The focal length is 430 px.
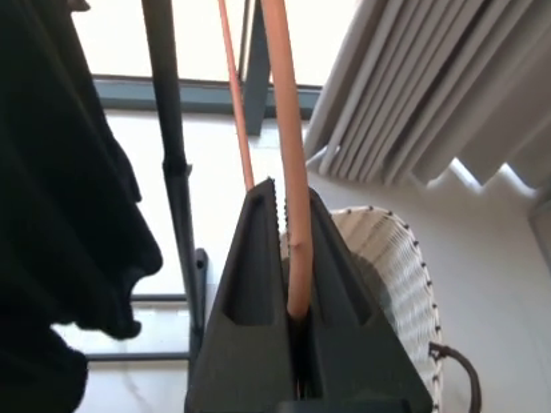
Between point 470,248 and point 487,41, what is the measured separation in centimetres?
56.7

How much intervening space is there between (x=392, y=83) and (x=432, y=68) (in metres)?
0.081

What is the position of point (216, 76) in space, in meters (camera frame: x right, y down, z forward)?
(-0.178, -0.389, 1.278)

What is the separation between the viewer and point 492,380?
105.3 centimetres

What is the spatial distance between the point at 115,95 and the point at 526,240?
3.913ft

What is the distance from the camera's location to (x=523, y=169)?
1.249 meters

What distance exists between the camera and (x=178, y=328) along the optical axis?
991 mm

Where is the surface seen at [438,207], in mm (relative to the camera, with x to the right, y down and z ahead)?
(448, 1, 1234)

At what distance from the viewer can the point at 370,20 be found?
31.70 inches

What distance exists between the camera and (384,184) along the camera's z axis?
1.230 meters

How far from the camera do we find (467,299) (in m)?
1.129

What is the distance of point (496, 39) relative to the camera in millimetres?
820

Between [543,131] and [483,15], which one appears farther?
[543,131]

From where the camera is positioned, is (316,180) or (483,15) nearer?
(483,15)

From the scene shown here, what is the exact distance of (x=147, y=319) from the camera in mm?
993

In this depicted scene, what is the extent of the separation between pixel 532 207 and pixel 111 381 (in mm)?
1213

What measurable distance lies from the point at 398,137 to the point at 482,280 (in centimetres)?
43.3

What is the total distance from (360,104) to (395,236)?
1.209 ft

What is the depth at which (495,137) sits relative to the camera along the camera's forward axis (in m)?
1.149

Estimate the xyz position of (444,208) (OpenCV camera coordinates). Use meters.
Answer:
(0.466, 0.005, 1.236)
